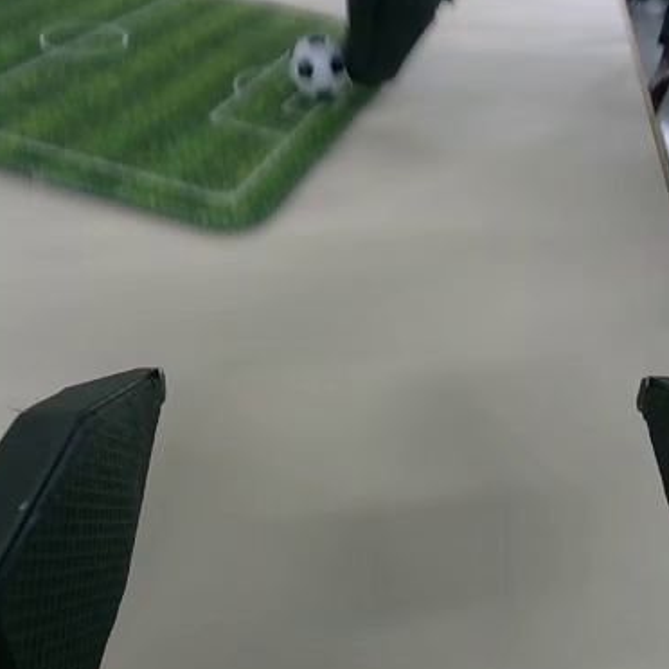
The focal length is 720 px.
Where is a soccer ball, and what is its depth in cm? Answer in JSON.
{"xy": [319, 76], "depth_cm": 26.0}
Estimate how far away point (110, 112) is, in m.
0.239
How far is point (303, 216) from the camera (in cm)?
20.8
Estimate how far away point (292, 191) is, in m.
0.218
